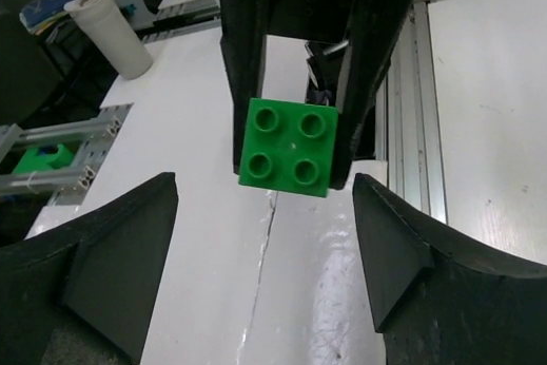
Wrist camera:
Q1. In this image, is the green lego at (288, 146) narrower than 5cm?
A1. yes

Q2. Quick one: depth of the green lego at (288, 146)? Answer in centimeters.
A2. 14.8cm or so.

